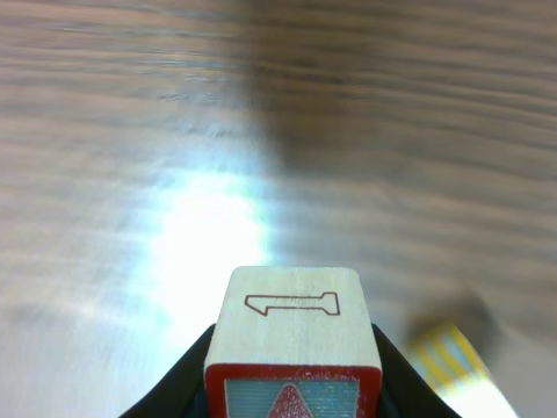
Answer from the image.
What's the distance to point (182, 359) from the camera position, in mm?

74

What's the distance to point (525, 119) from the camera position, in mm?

139

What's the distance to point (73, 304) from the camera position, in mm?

174

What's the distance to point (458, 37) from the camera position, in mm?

130

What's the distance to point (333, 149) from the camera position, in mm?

145

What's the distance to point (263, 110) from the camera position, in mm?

140

